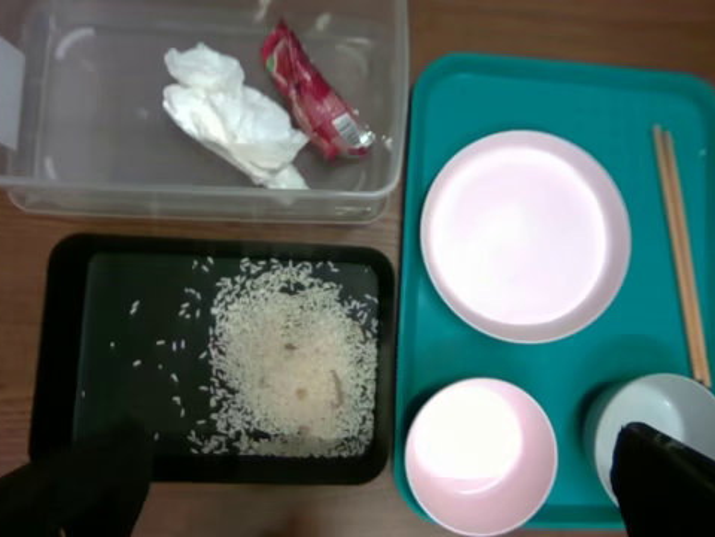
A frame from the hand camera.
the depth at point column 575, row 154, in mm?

417 mm.

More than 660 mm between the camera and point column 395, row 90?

Nope.

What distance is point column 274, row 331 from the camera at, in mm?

414 mm.

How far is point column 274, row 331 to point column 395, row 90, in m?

0.216 m.

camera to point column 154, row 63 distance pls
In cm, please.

43.2 cm.

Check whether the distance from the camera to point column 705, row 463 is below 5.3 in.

Yep.

